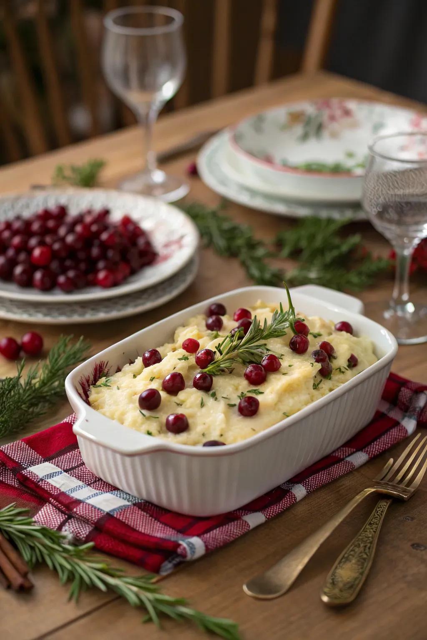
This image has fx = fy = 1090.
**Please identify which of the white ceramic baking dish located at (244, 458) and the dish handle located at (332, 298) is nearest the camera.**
the white ceramic baking dish

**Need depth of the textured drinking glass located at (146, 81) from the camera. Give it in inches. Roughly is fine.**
42 inches

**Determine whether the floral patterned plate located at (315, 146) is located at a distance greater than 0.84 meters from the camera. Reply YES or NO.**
YES

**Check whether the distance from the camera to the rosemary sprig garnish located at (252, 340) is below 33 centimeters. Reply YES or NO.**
NO

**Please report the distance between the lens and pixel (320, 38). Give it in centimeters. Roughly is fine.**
145 centimeters

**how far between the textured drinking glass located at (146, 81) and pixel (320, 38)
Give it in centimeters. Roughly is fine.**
45 centimeters

